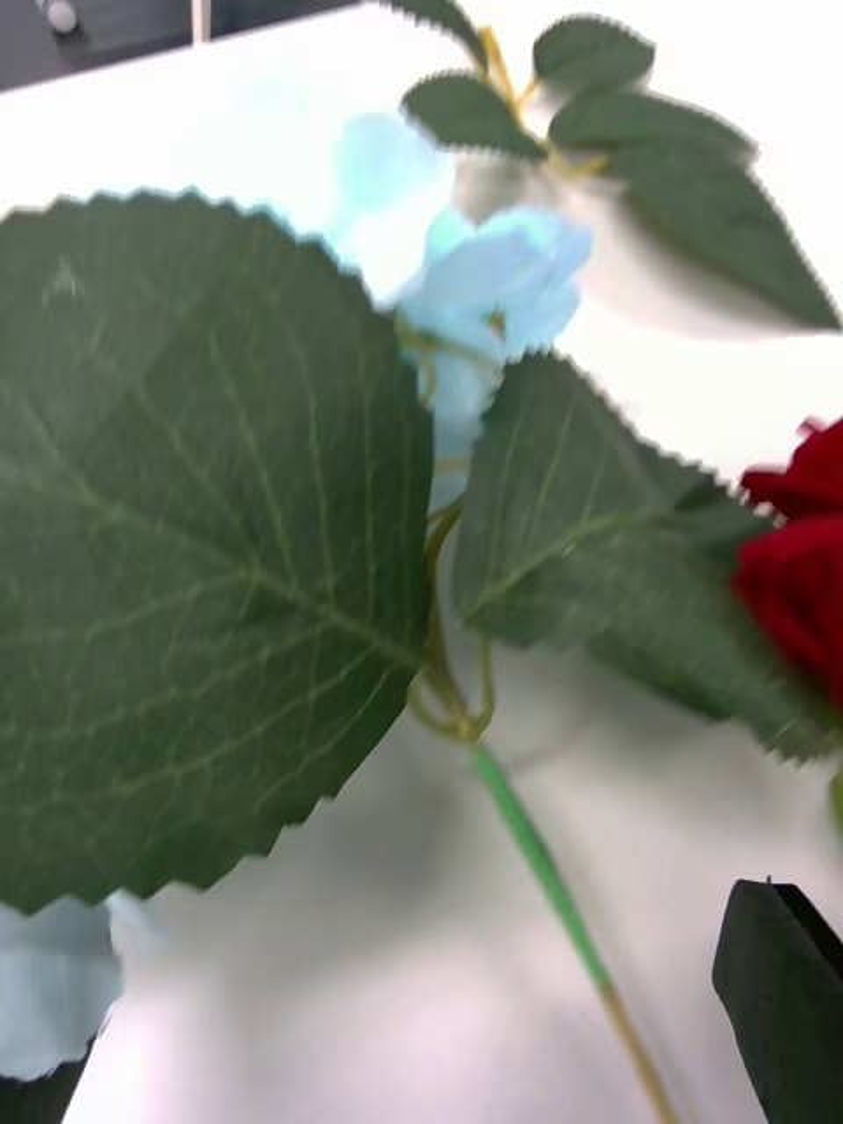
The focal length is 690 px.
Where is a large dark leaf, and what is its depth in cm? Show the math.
Location: (195, 529)
Endpoints: (216, 206), (216, 879)
Apparent span = 879 - 206 = 673 px
Actual span ~ 8.6 cm
Depth = focal length * actual span / apparent span = 690 * 8.6 / 673 = 8.8 cm
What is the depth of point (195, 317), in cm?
8.7
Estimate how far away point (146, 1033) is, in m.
0.12
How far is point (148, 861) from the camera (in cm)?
7.9
